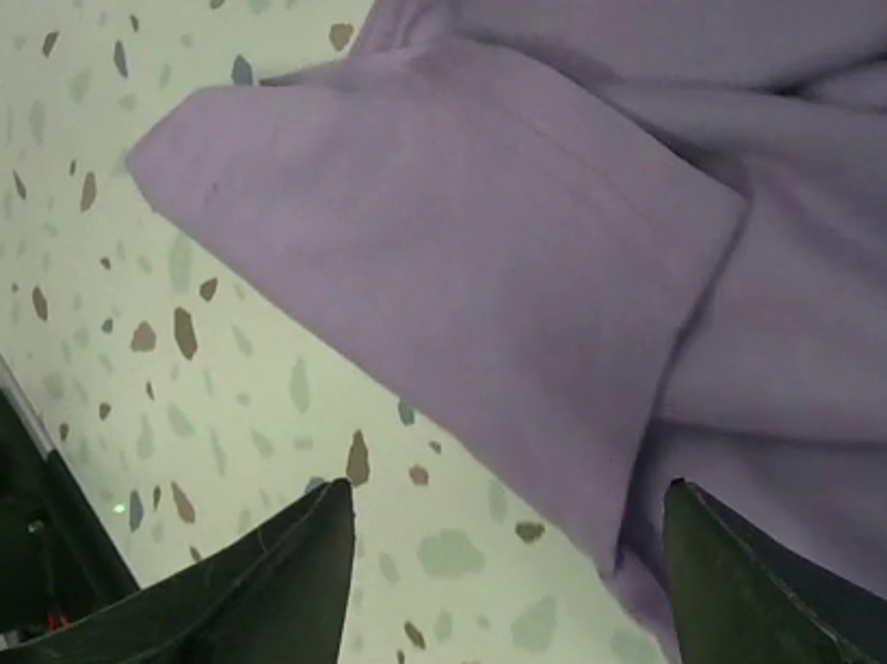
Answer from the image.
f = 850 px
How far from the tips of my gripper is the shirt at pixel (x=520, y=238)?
Roughly 9.4 cm.
